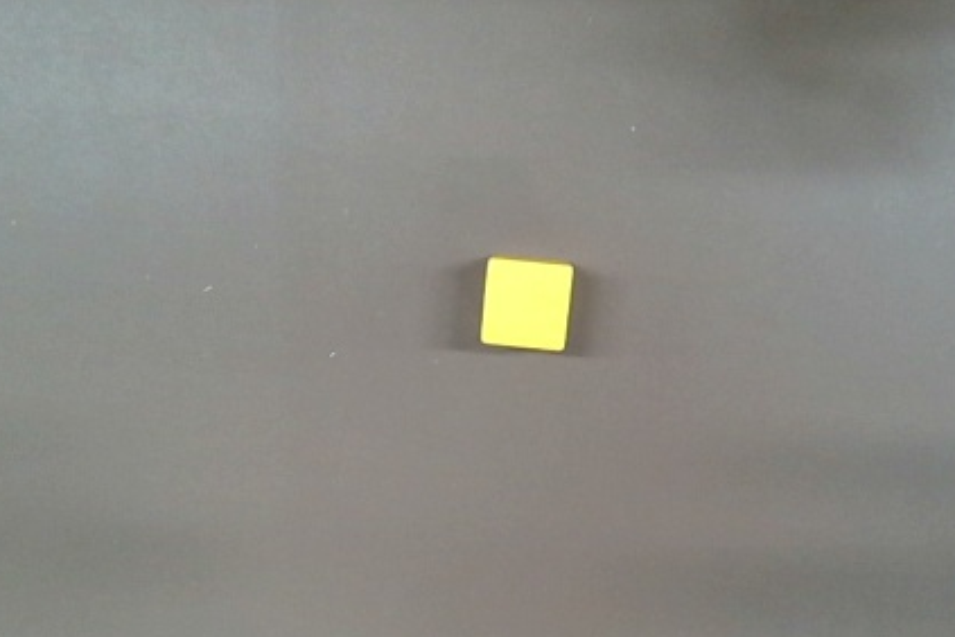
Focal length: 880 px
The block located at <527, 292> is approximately 5.2 cm in width.
